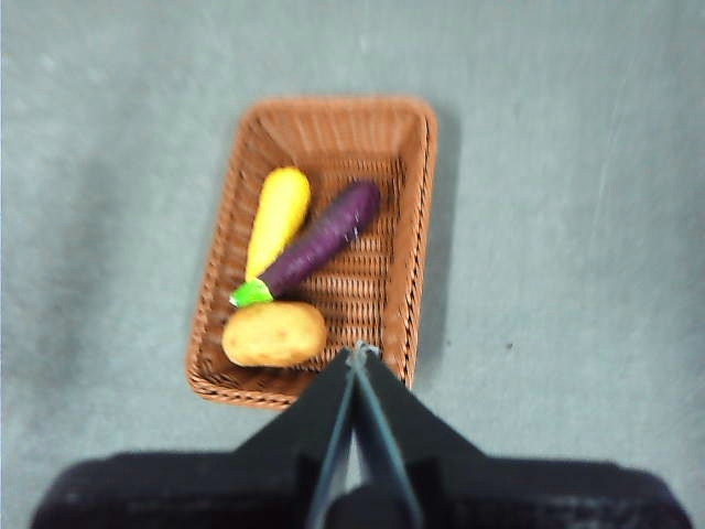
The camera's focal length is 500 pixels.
Do you see a purple eggplant anywhere? (yes/no)

yes

Which sits closer to the camera, the tan potato or the point at x=369, y=50, in this frame?

Comparing the tan potato with the point at x=369, y=50, the nearer to the camera is the tan potato.

distance from the point at x=426, y=435 to the yellow corn cob seen at x=277, y=215?

Between the point at x=426, y=435 and the yellow corn cob seen at x=277, y=215, the distance is 38.6cm.

How far is the point at x=658, y=379 to the point at x=610, y=147?

The vector from the point at x=658, y=379 to the point at x=610, y=147 has a length of 21.8cm.

Compute the depth of the point at x=348, y=116 in camera coordinates.

The point at x=348, y=116 is at a depth of 47.0cm.

